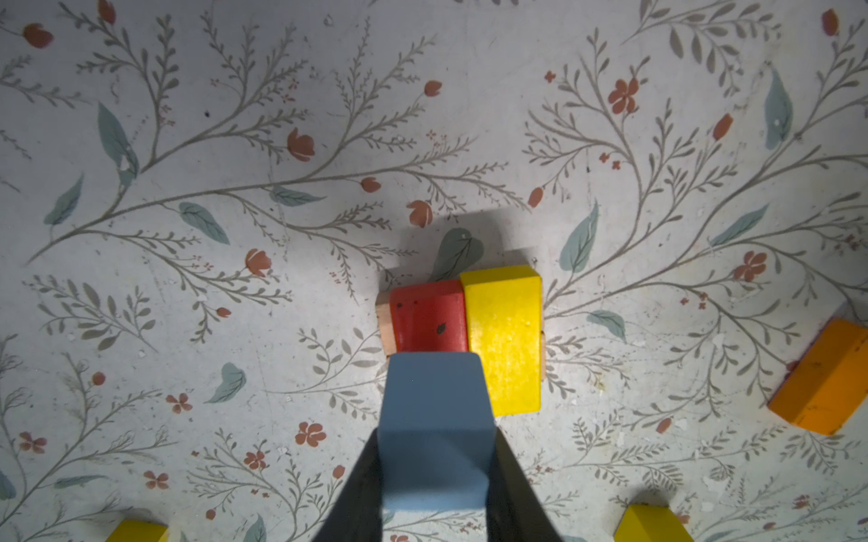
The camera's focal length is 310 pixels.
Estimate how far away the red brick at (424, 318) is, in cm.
12.6
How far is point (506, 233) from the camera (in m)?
0.14
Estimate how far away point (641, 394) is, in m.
0.17
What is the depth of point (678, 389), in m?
0.17
